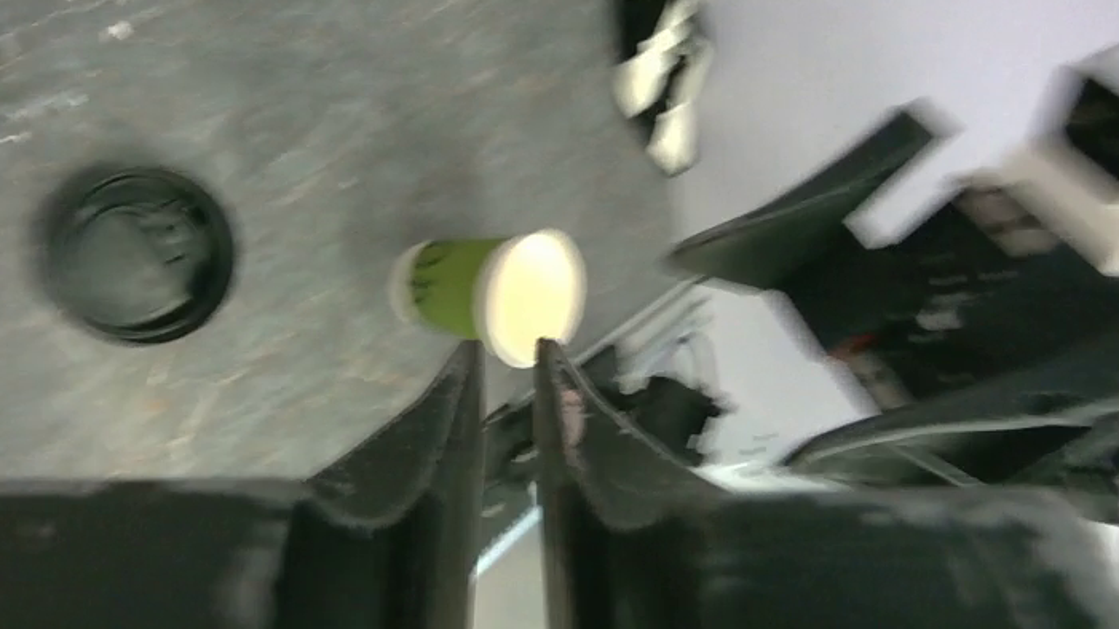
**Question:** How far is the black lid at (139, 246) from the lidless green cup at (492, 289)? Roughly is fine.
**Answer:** It's about 197 mm.

